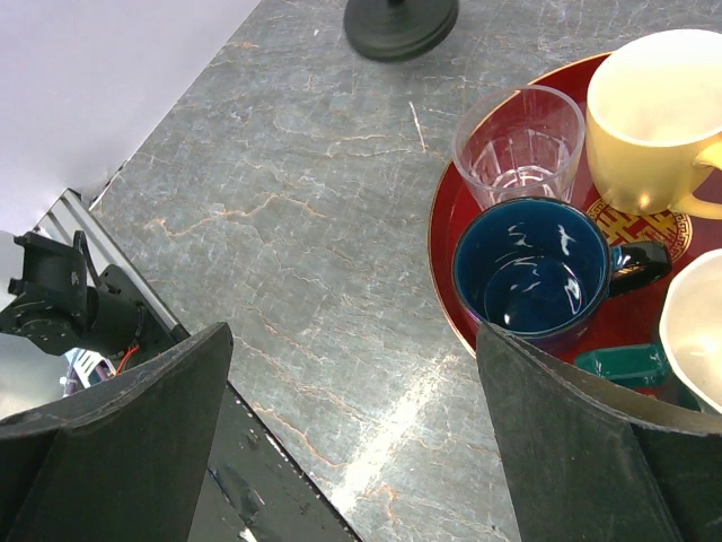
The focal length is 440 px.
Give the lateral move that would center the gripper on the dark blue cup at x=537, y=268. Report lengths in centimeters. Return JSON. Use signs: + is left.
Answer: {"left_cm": -13}
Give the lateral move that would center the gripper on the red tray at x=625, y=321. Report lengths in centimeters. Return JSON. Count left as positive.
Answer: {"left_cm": -19}
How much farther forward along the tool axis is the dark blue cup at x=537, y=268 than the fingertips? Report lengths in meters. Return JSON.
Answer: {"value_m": 0.13}
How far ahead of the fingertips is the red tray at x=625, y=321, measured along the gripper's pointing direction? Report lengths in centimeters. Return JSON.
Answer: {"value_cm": 9}
